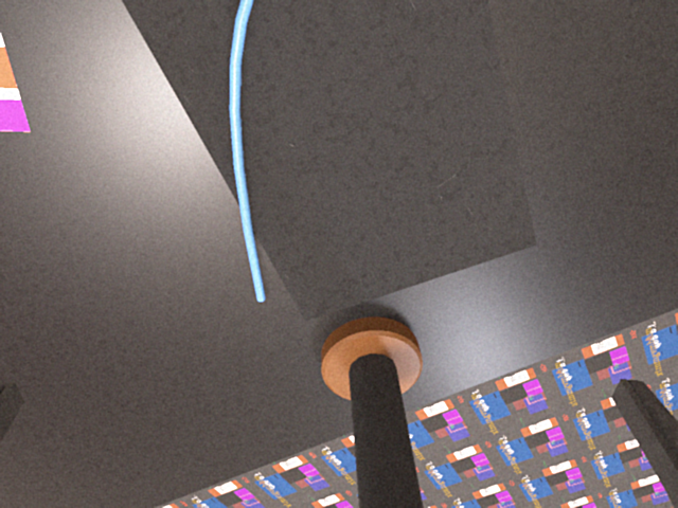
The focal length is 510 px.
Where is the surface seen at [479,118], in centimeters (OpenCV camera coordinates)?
(9.5, -9.3, 34.6)

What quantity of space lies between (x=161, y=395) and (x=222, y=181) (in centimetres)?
23.6

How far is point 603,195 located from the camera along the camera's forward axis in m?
0.38

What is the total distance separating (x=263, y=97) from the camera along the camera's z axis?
13.04 inches

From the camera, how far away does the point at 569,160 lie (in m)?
0.37

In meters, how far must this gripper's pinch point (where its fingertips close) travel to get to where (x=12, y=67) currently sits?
0.33

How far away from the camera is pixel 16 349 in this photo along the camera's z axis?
44.1 cm

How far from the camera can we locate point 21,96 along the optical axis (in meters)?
0.32

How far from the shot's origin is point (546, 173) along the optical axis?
372 mm

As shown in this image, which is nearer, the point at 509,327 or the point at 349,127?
the point at 349,127

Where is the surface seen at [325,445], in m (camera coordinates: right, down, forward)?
(-0.042, 0.608, 1.617)

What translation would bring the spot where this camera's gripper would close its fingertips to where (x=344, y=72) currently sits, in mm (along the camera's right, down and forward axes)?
(7, -141, 232)

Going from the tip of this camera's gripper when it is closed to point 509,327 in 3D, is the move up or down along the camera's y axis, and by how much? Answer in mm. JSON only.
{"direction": "down", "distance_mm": 41}

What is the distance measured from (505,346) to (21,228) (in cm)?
41.2

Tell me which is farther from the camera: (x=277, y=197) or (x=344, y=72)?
(x=277, y=197)

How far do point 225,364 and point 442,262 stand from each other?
0.22m

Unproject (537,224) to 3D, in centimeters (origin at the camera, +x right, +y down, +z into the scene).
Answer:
(15.5, -2.3, 39.6)

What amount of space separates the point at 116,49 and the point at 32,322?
247mm

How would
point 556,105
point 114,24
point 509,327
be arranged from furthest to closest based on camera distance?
1. point 509,327
2. point 556,105
3. point 114,24

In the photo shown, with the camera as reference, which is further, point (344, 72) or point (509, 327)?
point (509, 327)

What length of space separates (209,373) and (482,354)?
0.25 m

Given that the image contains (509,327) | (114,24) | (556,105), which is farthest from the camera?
(509,327)

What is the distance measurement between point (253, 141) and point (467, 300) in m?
0.22

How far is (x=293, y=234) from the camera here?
39.0cm

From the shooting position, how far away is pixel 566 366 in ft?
4.82

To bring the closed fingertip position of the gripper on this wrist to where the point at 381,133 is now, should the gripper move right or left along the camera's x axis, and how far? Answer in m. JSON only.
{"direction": "right", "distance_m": 0.032}

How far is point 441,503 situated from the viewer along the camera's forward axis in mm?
1836
